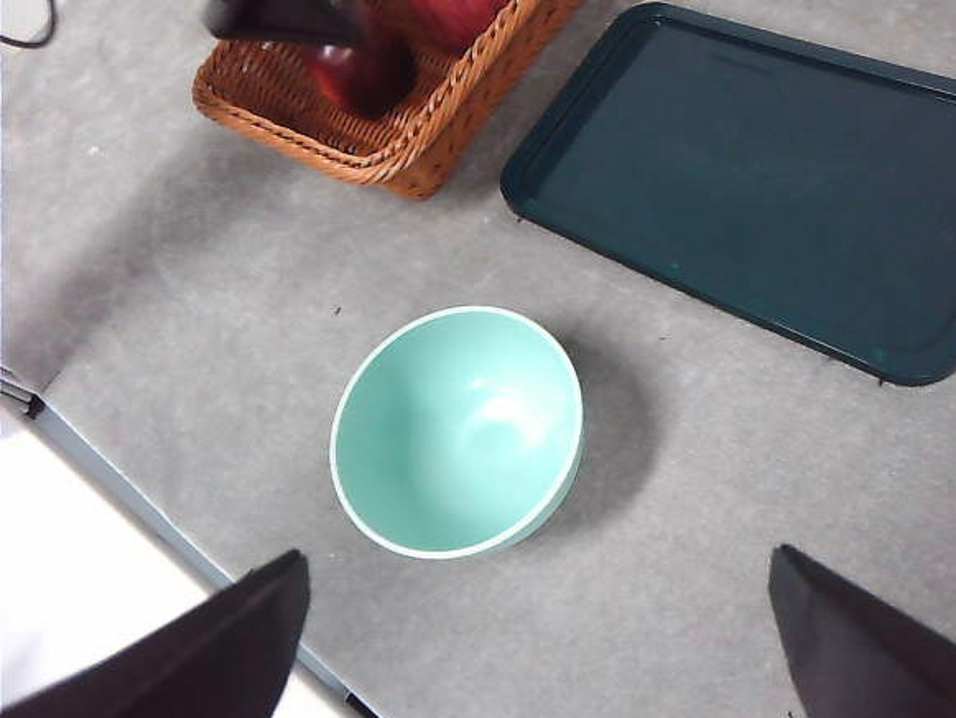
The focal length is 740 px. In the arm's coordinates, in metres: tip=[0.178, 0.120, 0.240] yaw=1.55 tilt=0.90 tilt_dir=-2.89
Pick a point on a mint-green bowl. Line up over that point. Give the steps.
Mint-green bowl: at (454, 445)
Spot straight below the gripper: (707, 700)
Gap right in the picture ≈ -0.116 m
Gap up in the picture ≈ 0.123 m
Picture right, in the arm's axes = (cos(yaw), sin(yaw)) = (cos(1.55), sin(1.55)) = (0.021, 1.000)
Picture up, in the arm's axes = (-sin(yaw), cos(yaw)) = (-1.000, 0.021)
Move = gap right × picture right + gap up × picture up = -0.116 × (0.021, 1.000) + 0.123 × (-1.000, 0.021) = (-0.125, -0.113) m
New position = tip + move = (0.178, 0.120) + (-0.125, -0.113) = (0.053, 0.007) m
Distance to move = √((-0.125)² + (-0.113)²) = 0.169 m
Lined up before the move (within 0.02 m)? 0.169 ≥ 0.02, so no
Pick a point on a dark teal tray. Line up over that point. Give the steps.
Dark teal tray: at (849, 201)
Spot straight below the gripper: (707, 700)
Gap right in the picture ≈ 0.094 m
Gap up in the picture ≈ 0.230 m
Picture right, in the arm's axes = (cos(yaw), sin(yaw)) = (cos(1.55), sin(1.55)) = (0.021, 1.000)
Picture up, in the arm's axes = (-sin(yaw), cos(yaw)) = (-1.000, 0.021)
Move = gap right × picture right + gap up × picture up = 0.094 × (0.021, 1.000) + 0.230 × (-1.000, 0.021) = (-0.228, 0.099) m
New position = tip + move = (0.178, 0.120) + (-0.228, 0.099) = (-0.050, 0.219) m
Distance to move = √((-0.228)² + 0.099²) = 0.249 m
Lined up before the move (within 0.02 m)? 0.249 ≥ 0.02, so no
